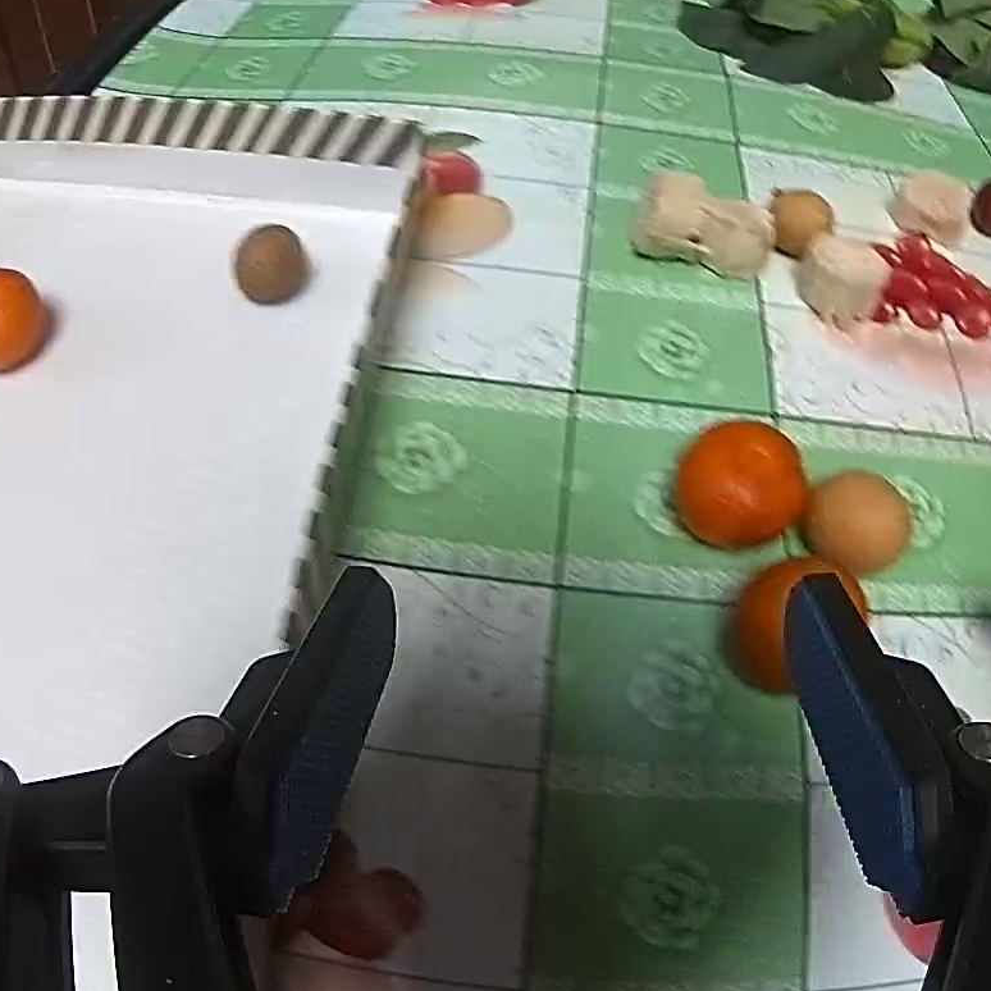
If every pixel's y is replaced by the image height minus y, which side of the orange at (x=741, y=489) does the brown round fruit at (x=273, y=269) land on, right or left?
left
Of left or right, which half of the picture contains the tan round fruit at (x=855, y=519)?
right
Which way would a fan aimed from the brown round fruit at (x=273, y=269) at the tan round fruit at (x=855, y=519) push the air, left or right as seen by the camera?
right
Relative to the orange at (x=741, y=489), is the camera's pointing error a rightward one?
no
